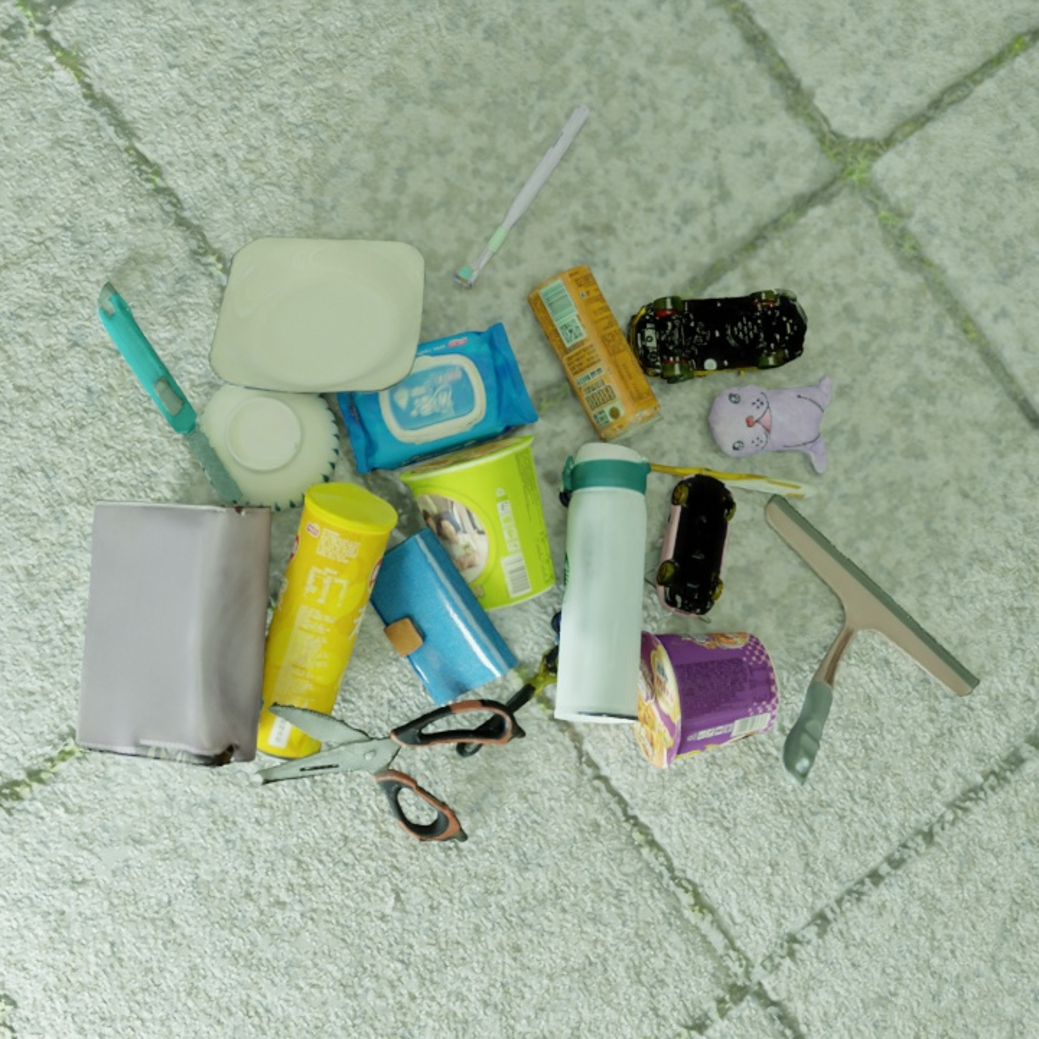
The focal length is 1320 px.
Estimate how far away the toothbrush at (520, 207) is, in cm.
112.1
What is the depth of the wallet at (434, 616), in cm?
106.2
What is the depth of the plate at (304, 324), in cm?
106.2
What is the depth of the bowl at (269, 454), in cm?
106.4
